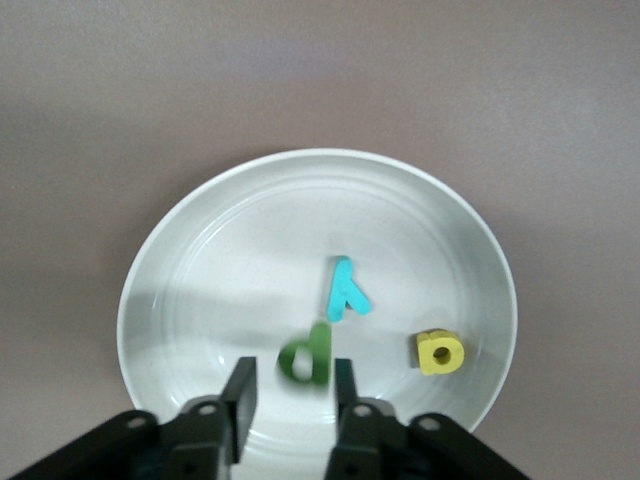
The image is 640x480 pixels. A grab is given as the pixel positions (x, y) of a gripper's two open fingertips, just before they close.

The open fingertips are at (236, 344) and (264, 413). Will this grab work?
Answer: No

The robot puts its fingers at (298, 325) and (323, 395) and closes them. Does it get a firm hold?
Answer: Yes

